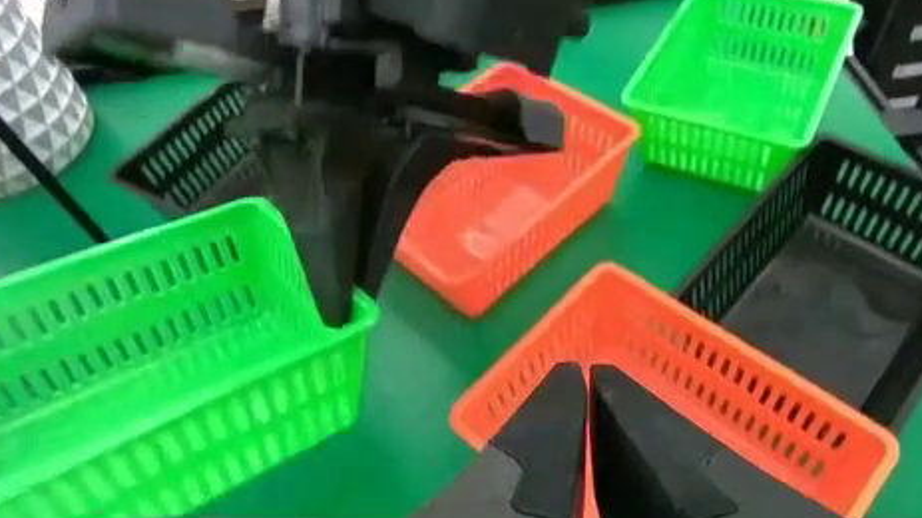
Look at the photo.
Query: how far do my fingers have to go to hit the green basket at pixel (727, 90), each way
Result: 5.5 inches right, 1.2 inches up and 15.9 inches forward.
Query: Which direction and how far sideways to align the fingertips with the orange basket at pixel (502, 206)?
Result: 1.0 inches left.
Query: What is the remaining forward travel for the fingers to reach the orange basket at pixel (502, 206)?
Result: About 12.6 inches.
